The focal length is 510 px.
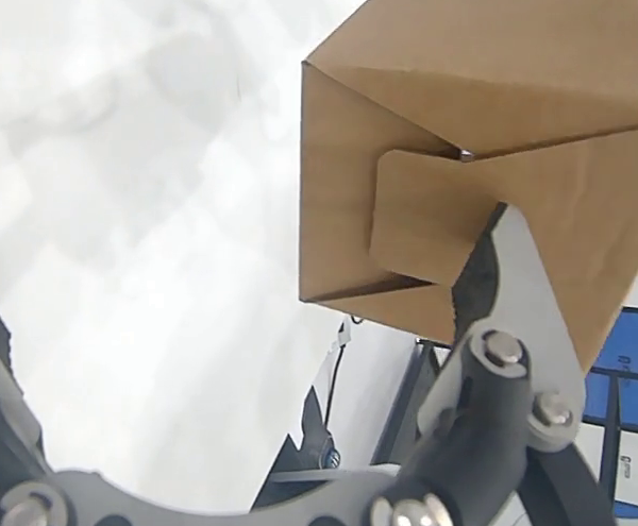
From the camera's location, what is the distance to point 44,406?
0.270 meters

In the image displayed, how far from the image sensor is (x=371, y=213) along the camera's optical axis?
141mm

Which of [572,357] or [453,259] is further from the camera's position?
[453,259]

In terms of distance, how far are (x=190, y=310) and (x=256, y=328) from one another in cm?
8.8

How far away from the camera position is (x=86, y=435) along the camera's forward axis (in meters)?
0.298

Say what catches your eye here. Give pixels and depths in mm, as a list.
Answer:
- small brown corrugated cardboard carton (513, 104): 110 mm

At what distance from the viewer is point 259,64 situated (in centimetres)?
41.3

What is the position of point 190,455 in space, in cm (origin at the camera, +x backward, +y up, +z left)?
(-38.6, -14.1, 9.4)

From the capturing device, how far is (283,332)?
19.05 inches

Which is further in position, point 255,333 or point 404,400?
point 404,400

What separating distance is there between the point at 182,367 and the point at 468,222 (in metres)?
0.284

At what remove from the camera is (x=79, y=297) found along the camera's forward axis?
0.283 m

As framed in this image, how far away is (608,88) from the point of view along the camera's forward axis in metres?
0.105

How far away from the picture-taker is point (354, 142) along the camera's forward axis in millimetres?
130

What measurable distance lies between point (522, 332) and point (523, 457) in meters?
0.023

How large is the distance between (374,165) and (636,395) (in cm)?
362.4

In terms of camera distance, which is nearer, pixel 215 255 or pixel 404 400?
pixel 215 255

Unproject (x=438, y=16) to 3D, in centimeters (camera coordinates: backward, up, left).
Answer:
(-13.6, 6.6, -3.3)
